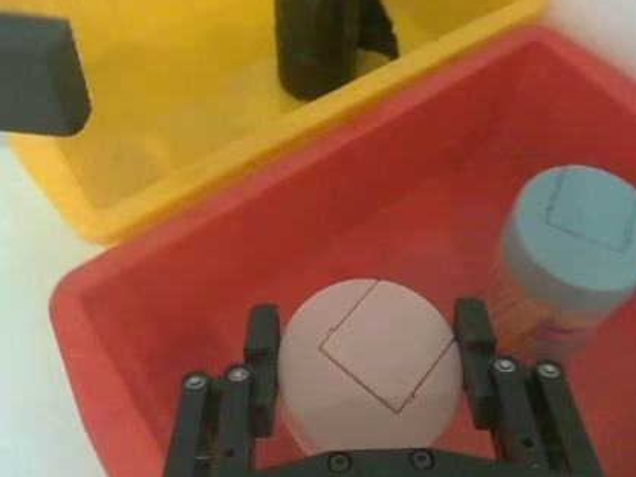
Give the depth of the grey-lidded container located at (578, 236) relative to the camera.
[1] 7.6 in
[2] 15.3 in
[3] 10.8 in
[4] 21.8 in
[1]
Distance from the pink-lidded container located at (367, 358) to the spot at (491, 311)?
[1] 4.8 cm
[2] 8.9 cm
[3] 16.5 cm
[2]
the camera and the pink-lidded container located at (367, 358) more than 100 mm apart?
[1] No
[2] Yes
[2]
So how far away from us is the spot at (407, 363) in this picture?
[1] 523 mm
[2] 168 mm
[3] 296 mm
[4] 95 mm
[2]
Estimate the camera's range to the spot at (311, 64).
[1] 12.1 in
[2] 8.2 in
[1]
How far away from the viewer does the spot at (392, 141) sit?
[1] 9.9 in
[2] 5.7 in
[1]
